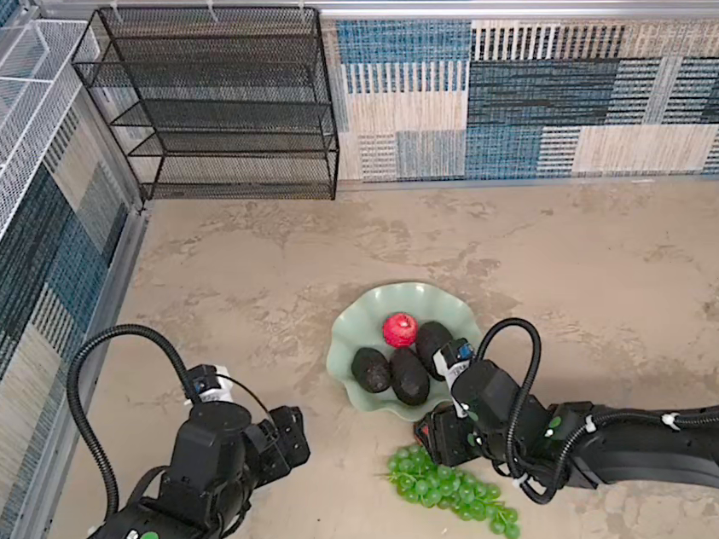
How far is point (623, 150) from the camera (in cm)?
122.9
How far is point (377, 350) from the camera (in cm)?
95.6
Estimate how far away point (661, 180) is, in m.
1.270
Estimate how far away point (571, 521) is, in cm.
84.4
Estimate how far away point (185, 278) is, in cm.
111.1
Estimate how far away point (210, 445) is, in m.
0.564
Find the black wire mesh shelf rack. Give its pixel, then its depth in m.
(203, 102), 1.127 m
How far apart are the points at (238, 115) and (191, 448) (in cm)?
72.0
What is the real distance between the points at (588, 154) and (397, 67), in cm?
40.9
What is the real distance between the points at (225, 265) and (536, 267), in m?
0.543
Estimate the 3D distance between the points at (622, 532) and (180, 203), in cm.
93.3
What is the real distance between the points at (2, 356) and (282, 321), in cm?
38.3
